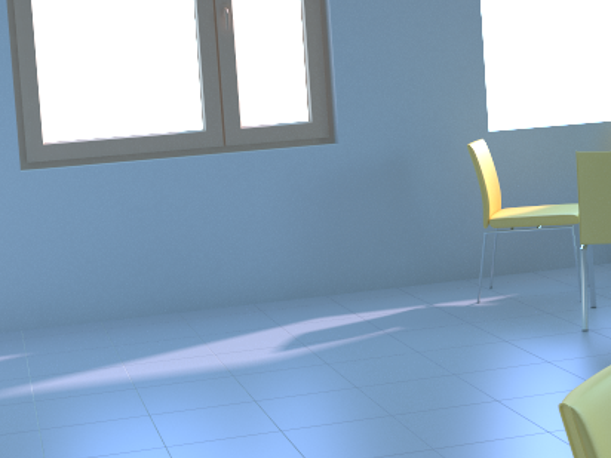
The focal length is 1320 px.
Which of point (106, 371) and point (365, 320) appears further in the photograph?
point (365, 320)

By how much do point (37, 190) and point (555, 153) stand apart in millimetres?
2509

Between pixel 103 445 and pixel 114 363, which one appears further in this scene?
pixel 114 363

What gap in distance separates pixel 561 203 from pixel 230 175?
1.67m

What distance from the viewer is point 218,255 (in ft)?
20.1

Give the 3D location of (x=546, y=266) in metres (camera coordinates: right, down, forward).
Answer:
(1.19, 0.18, 6.53)

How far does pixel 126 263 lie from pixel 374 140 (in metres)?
1.30

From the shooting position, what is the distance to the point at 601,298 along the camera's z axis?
5.73 metres

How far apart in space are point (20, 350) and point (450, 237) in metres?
2.13

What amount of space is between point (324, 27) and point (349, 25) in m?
0.13

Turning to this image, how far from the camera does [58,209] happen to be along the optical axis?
233 inches

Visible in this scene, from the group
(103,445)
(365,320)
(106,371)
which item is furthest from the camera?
(365,320)

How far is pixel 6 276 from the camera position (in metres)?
5.90

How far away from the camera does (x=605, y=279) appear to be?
6.18 metres

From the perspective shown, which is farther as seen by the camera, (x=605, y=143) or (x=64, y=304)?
(x=605, y=143)

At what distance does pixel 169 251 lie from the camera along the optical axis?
19.9 feet

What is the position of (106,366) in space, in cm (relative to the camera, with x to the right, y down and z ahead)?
(-77, 53, 510)

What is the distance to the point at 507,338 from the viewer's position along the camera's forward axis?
200 inches

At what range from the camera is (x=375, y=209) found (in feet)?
20.6

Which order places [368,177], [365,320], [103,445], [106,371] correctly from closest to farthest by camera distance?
[103,445] → [106,371] → [365,320] → [368,177]

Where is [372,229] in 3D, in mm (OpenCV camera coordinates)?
(322, -2, 6289)

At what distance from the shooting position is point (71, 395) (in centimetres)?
469

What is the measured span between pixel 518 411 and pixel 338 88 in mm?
2479
